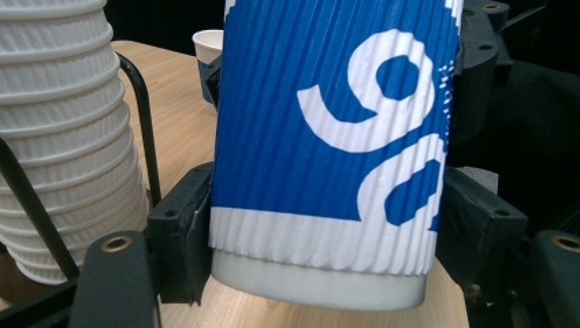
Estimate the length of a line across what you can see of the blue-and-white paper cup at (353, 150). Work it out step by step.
True span ≈ 5.2 cm
Edge pixels: (217, 140), (444, 157)
Span in the image = √((444 - 217)² + (157 - 140)²) = 228 px
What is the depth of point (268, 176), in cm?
6.3
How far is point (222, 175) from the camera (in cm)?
6.9
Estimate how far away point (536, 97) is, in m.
0.236
